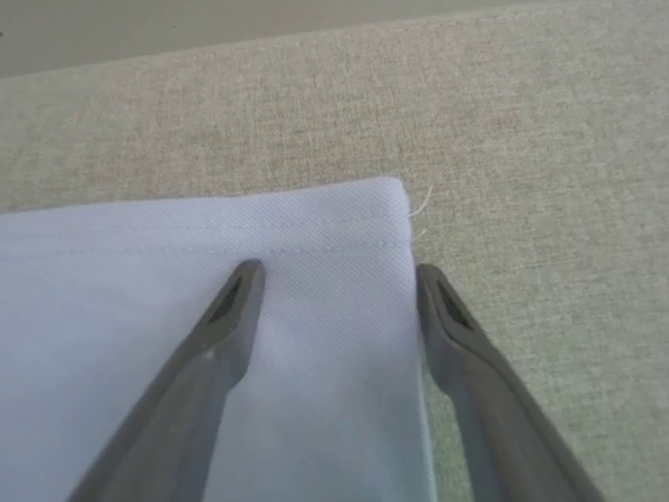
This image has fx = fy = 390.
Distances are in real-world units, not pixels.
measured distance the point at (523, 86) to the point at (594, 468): 10.2cm.
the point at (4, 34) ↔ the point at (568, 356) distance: 74.3cm.
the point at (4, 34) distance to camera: 50.6cm.
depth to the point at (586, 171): 10.6cm.
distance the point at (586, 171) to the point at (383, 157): 5.5cm.
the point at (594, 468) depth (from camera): 9.3cm.
